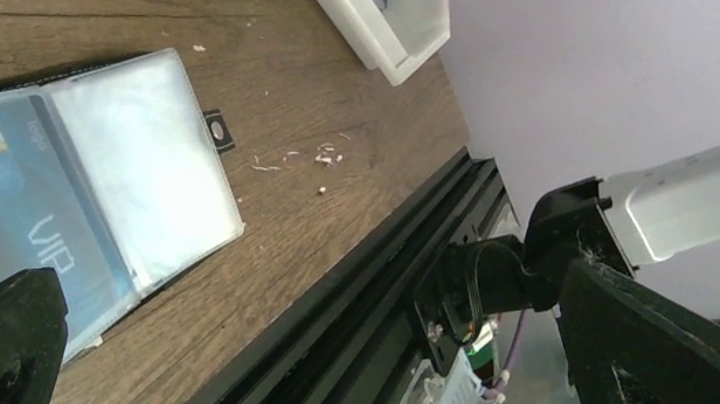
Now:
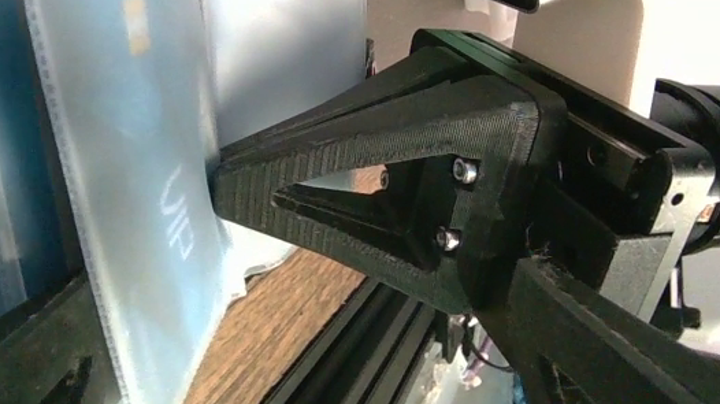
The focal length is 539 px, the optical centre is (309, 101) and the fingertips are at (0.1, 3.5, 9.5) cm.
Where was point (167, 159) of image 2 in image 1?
[35, 210]
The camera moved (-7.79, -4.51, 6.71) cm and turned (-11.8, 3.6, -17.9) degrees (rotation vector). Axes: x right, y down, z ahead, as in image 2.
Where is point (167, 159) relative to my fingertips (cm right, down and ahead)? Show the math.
Same point in image 1: (35, 210)
Lens distortion: small
Corrected for the turn = (35, 210) rotated by (11.8, -3.6, 17.9) degrees = (-11, 4)
Shift in x = -11 - 167 = -178 px
Pixels from centre = -11 - 309 = -320 px
Depth = (focal length * move right - pixels from centre * move ahead) / shift = (539 * (-7.79) - (-320) * 6.71) / (-178) = (-4198.81 - (-2147.2)) / (-178) = -2051.61 / (-178) = 11.5 cm
Right of the camera = (x - centre x) * depth / focal length = (167 - 309) * 11.5 / 539 = -3.0 cm
Down from the camera = (y - centre y) * depth / focal length = (159 - 101) * 11.5 / 539 = 1.2 cm
Offset = (right, down, depth) - fingertips = (-3.0, 1.2, 11.5) - (0.1, 3.5, 9.5) = (-3.1, -2.3, 2.0) cm
Is that point where the fingertips would close? no
